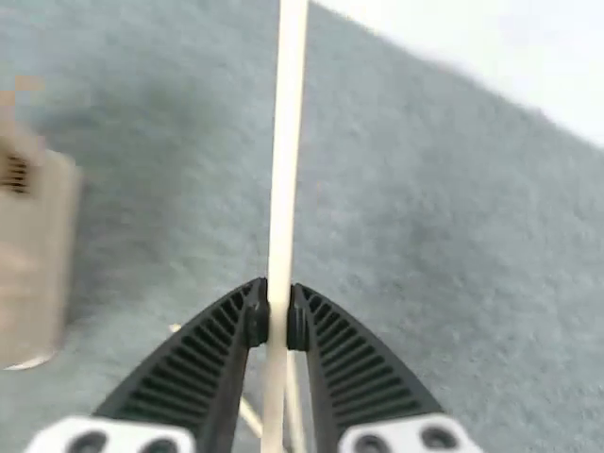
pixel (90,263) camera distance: 0.30 m
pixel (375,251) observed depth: 0.34 m
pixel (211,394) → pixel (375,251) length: 0.27 m
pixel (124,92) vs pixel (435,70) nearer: Pixel (124,92)
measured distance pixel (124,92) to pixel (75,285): 0.15 m
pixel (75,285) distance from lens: 0.30 m
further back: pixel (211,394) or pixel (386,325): Pixel (386,325)
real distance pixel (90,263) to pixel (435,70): 0.33 m
